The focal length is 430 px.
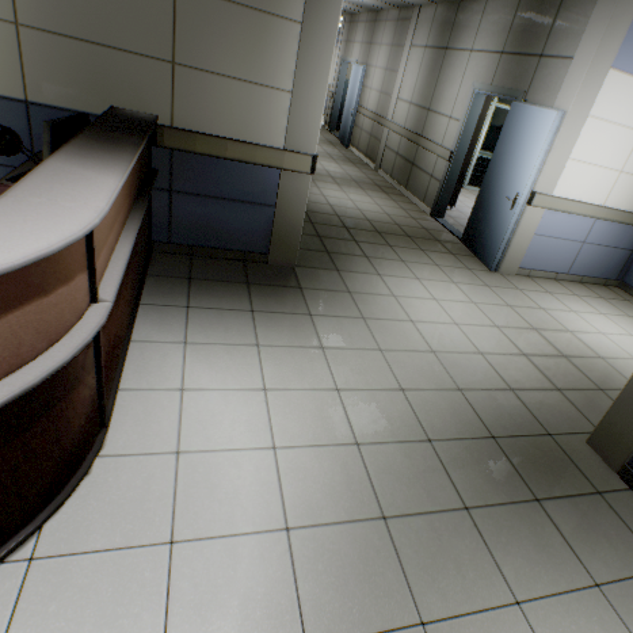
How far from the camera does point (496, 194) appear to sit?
5.79m

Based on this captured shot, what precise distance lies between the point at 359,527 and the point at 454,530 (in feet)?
1.68

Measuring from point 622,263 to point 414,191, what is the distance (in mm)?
3919

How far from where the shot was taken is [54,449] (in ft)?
6.13

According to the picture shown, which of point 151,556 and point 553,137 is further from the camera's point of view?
point 553,137

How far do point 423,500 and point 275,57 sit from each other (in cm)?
352

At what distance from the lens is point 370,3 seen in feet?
33.3

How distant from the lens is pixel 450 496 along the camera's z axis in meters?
2.35

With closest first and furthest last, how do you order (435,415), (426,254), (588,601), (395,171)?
(588,601), (435,415), (426,254), (395,171)

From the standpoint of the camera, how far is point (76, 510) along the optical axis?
1975 millimetres

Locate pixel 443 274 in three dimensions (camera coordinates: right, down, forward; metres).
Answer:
(1.63, -0.53, 5.35)

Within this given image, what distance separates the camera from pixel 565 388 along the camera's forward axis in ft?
11.7

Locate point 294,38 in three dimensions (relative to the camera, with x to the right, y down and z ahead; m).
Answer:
(-0.15, -2.25, 3.61)

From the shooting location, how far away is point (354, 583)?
6.11 ft

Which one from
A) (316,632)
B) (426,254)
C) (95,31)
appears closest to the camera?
(316,632)

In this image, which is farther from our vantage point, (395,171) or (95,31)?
(395,171)

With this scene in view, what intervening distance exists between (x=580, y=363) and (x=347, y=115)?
411 inches

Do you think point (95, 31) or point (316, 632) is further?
point (95, 31)

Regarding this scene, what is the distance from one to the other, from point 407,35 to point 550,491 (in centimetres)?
968

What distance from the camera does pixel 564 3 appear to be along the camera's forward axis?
502 centimetres

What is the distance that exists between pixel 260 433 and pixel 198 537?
690mm

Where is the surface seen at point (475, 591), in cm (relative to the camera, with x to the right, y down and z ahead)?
(74, 127, 190)

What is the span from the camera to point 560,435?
9.81 feet
